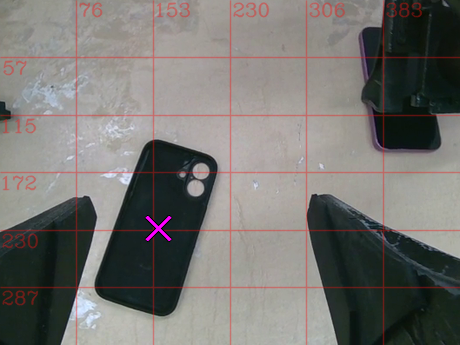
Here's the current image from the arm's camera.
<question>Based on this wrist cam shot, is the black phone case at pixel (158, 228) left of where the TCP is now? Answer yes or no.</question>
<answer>yes</answer>
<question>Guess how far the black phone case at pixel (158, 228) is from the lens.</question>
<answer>348 mm</answer>
